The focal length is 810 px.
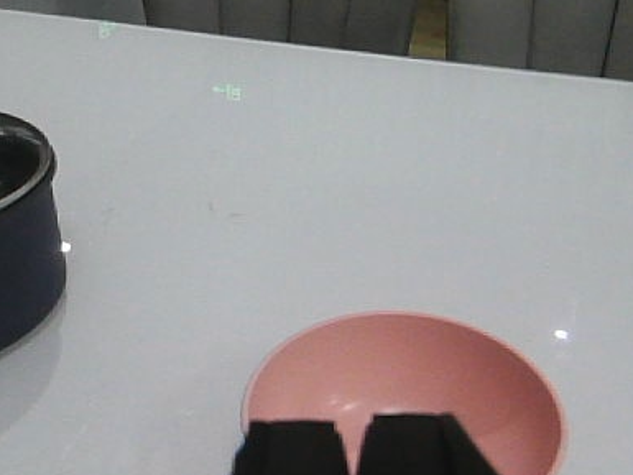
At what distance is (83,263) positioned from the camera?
0.534 meters

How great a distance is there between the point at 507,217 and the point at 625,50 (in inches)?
29.18

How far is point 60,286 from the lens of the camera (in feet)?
1.617

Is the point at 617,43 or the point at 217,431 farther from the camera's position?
the point at 617,43

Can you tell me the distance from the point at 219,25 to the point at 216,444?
1.115m

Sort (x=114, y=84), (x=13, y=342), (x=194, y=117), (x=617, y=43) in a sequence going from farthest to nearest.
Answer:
(x=617, y=43) > (x=114, y=84) > (x=194, y=117) > (x=13, y=342)

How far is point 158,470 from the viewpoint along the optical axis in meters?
0.383

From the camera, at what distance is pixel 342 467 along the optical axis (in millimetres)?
98

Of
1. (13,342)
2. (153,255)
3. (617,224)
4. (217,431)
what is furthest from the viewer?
(617,224)

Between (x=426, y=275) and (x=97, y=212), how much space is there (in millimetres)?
243

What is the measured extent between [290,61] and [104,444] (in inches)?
22.92

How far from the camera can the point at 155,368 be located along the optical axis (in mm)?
446

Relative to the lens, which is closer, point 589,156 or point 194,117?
point 589,156

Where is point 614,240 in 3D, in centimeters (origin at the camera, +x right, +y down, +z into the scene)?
(21.0, 0.2, 56.8)

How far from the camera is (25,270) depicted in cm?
44.9

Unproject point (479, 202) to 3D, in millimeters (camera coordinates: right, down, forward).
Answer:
(124, -26, 615)

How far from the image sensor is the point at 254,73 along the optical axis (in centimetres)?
86.1

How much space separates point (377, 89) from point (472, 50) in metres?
0.433

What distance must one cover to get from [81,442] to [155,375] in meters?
0.057

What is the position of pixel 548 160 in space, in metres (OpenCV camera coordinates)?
(0.196, -0.065, 0.682)

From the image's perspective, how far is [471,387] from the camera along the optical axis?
1.268ft

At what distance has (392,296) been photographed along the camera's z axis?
1.668 ft

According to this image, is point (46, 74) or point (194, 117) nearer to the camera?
point (194, 117)
